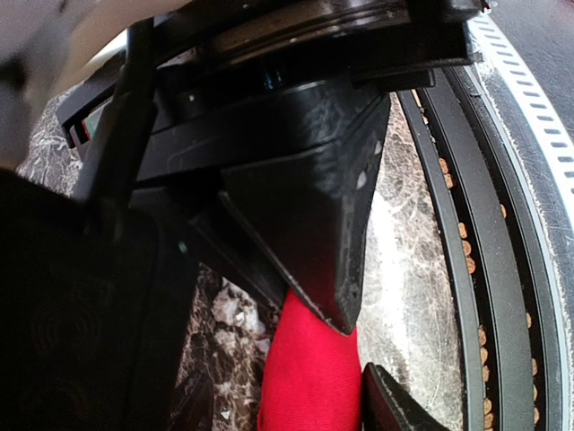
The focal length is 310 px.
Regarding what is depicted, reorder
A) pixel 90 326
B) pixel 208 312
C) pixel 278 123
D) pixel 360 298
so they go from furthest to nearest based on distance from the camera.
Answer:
pixel 208 312
pixel 360 298
pixel 278 123
pixel 90 326

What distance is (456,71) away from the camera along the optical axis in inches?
6.62

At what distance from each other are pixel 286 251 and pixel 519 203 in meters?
0.143

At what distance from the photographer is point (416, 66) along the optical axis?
4.5cm

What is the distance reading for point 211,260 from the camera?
0.260ft

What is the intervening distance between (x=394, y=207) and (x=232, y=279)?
0.277 ft

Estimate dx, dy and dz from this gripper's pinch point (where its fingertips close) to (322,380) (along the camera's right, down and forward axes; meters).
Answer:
(0.010, -0.004, -0.009)

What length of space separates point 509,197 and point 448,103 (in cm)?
6.6

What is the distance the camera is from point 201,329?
12.0cm

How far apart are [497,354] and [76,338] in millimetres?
149

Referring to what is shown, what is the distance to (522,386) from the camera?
0.095 m

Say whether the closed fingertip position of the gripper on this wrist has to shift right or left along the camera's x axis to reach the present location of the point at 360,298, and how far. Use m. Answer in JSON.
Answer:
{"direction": "right", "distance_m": 0.024}

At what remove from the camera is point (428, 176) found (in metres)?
0.139

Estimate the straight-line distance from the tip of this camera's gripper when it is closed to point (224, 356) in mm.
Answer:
35

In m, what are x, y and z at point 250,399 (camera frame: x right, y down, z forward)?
(-0.012, 0.072, 0.107)

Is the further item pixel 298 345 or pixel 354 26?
pixel 298 345

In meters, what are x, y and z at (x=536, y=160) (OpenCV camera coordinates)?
(0.150, -0.033, 0.134)

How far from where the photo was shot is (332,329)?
0.089 m

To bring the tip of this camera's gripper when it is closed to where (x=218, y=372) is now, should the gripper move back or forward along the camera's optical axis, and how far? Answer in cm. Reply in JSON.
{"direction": "forward", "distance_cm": 2.2}

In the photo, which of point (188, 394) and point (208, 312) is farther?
point (208, 312)

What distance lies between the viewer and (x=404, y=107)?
158 millimetres

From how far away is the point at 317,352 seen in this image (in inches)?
3.30

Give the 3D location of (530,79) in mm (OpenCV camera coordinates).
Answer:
(186, -102, 160)

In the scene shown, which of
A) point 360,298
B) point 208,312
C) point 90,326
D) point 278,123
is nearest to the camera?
point 90,326

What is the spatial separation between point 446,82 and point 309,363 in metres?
0.180

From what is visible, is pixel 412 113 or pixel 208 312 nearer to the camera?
pixel 208 312

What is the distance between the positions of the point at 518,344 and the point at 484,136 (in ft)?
0.372
